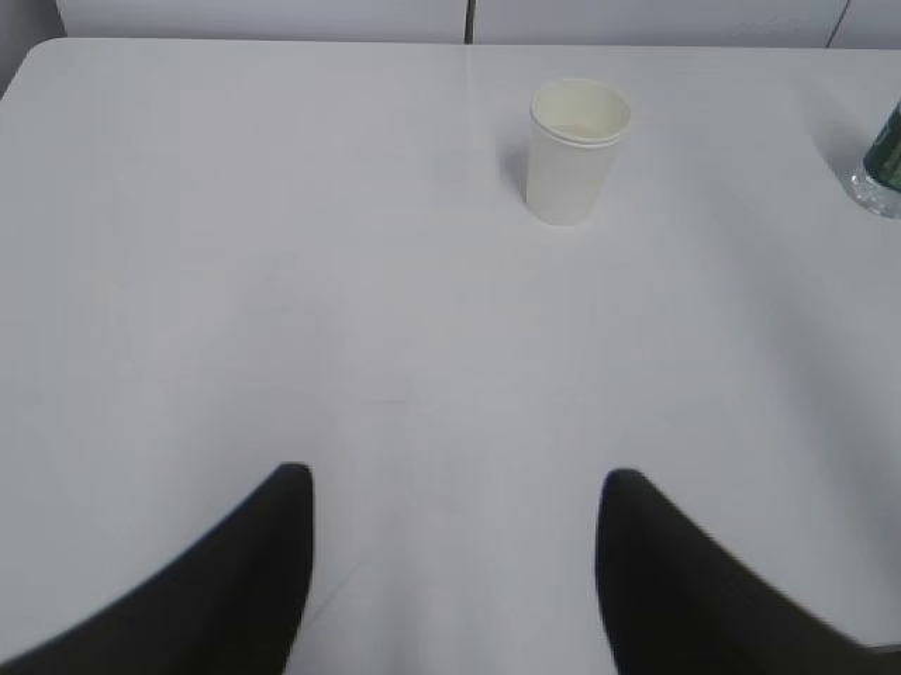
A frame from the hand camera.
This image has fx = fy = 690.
- the cup at (580, 116) grip opening (cm): 5.6
- the cup at (580, 116) distance from the bottle at (877, 176) (cm): 23.5
- the cup at (580, 116) tip-to-tip length (cm): 10.1
